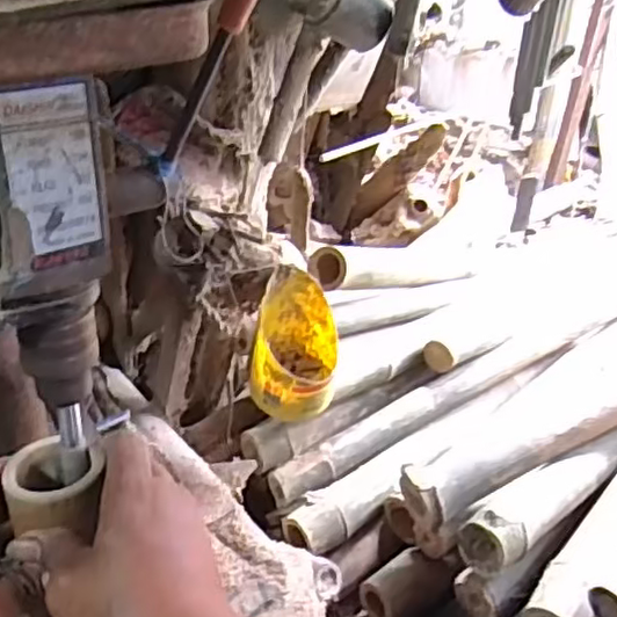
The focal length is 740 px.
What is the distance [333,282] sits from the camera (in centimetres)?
99.4

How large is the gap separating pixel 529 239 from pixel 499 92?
0.530 metres

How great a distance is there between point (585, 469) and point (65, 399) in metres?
0.671

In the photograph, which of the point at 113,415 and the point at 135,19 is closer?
the point at 135,19

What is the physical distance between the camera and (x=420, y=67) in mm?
2217

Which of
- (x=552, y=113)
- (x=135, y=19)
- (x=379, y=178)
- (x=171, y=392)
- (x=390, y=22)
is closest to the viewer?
(x=135, y=19)

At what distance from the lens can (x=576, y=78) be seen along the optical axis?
194.0 centimetres

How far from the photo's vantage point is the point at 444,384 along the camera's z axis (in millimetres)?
1047

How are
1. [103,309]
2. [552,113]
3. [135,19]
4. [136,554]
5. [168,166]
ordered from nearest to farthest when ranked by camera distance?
[135,19]
[136,554]
[168,166]
[103,309]
[552,113]

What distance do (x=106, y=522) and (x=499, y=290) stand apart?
95.5 cm

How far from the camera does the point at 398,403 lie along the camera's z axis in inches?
40.70

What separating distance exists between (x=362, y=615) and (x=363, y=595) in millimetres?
29

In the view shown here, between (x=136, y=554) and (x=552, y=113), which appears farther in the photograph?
(x=552, y=113)

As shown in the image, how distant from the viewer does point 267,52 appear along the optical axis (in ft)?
2.850

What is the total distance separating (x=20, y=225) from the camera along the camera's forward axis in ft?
1.137

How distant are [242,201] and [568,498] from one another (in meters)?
0.532

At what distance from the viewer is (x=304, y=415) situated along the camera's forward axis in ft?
2.676

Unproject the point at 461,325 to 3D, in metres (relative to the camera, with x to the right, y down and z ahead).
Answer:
(0.228, 0.024, 1.103)

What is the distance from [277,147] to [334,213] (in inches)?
31.50

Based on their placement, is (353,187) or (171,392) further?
(353,187)

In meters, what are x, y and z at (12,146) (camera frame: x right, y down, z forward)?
(-0.133, -0.073, 0.328)

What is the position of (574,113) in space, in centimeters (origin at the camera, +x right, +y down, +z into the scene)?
(74.2, -54.5, 200.6)

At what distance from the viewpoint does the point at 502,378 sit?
42.71 inches
